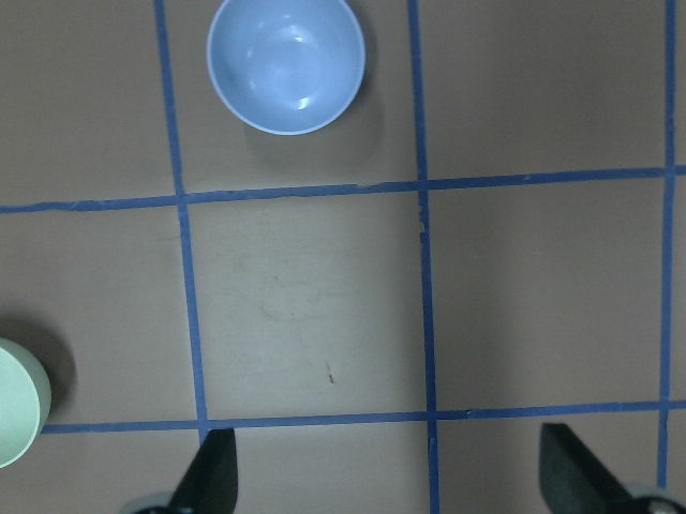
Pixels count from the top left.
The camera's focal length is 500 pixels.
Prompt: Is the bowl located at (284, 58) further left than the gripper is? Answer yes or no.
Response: Yes.

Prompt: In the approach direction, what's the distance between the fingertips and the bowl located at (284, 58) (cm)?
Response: 33.6

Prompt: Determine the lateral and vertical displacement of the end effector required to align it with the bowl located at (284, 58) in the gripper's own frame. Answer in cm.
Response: left 7.3; up 21.1

